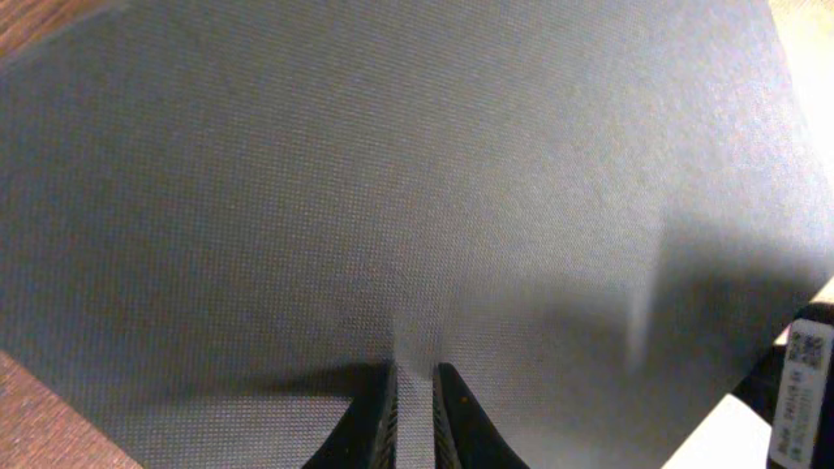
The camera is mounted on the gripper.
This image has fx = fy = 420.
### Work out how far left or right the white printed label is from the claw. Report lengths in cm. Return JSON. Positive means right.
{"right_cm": 12.0}

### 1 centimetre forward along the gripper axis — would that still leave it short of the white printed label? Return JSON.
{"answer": true}

